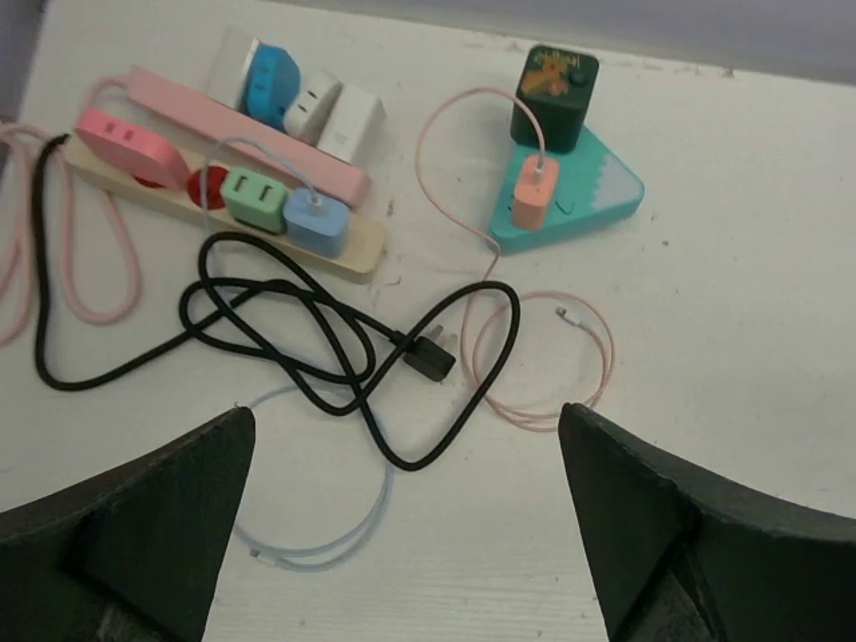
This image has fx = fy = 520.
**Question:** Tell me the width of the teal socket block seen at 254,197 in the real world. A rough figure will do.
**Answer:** 43 millimeters

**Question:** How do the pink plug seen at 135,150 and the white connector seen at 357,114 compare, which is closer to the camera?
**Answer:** the pink plug

